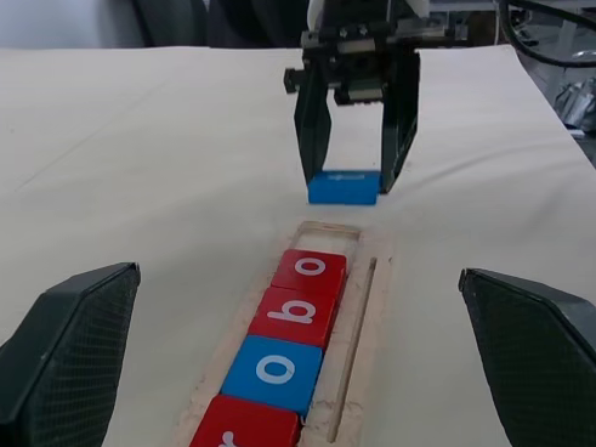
Query: I want to know how far the spot at (291, 309) is from the spot at (24, 368). (Unit: centimeters) Just the number.
Result: 14.9
Query: I need to know which of the spot at (464, 179) and the spot at (50, 320) is farther from the camera.
Result: spot at (464, 179)
Query: between the spot at (84, 409) and the spot at (348, 255) which is further from camera
Result: spot at (348, 255)
Query: If I'm looking through this camera, how far away is the spot at (24, 368)? (Unit: centimeters) Just the number.
Result: 5.8
Query: Which is nearest the camera out of the spot at (291, 309) and the spot at (364, 259)?
Result: spot at (291, 309)
